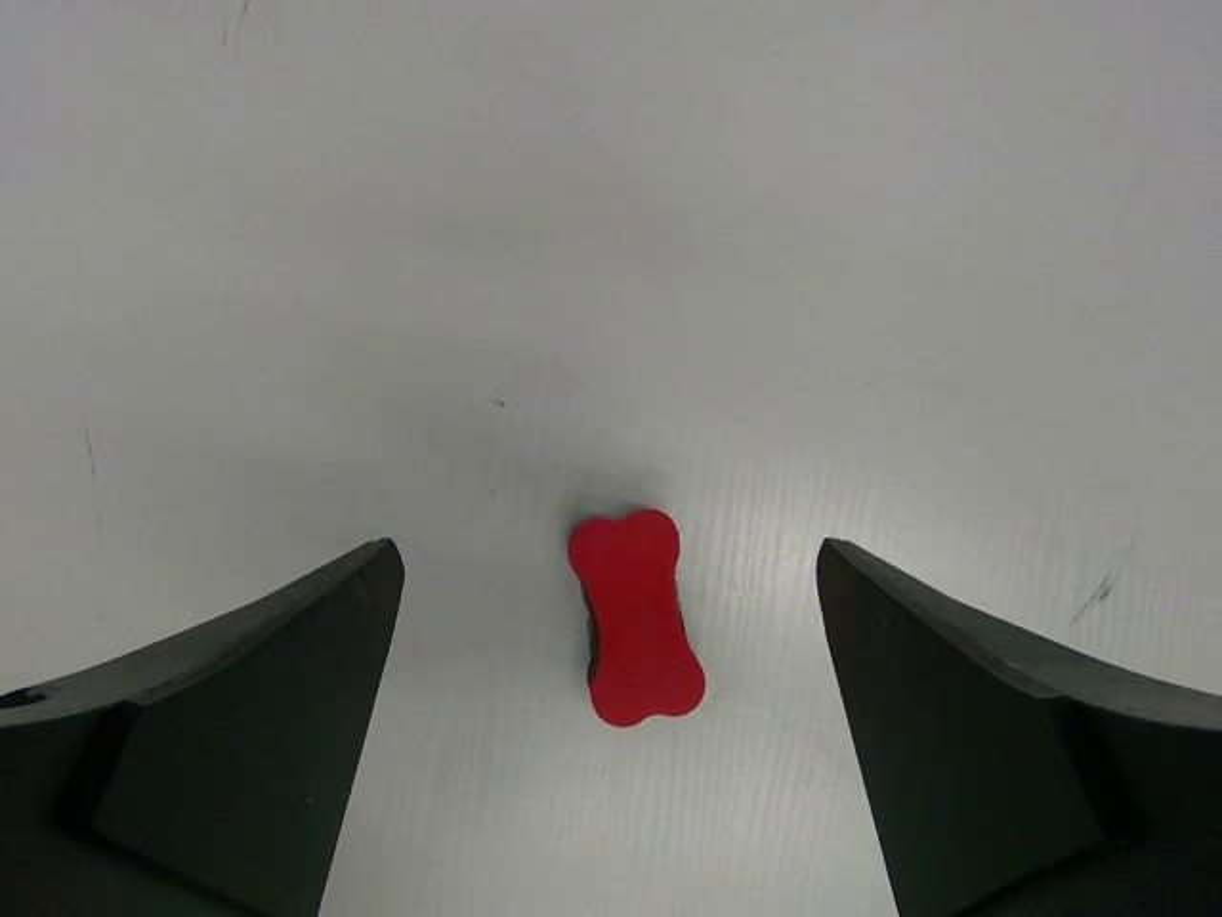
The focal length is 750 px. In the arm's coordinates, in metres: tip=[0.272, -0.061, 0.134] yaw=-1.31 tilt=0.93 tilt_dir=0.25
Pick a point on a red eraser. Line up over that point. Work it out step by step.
Red eraser: at (634, 616)
Spot straight below the gripper: (606, 535)
Gap right in the image ≈ 0.009 m
Gap up in the image ≈ -0.027 m
Image right, in the arm's axes = (cos(yaw), sin(yaw)) = (cos(-1.31), sin(-1.31)) = (0.258, -0.966)
Image up, in the arm's axes = (-sin(yaw), cos(yaw)) = (0.966, 0.258)
Move = gap right × image right + gap up × image up = 0.009 × (0.258, -0.966) + (-0.027) × (0.966, 0.258) = (-0.024, -0.016) m
Target = tip + move = (0.272, -0.061) + (-0.024, -0.016) = (0.248, -0.077) m
Length of the move = √((-0.024)² + (-0.016)²) = 0.029 m
Already lined up (within 0.02 m)? 0.029 ≥ 0.02, so no
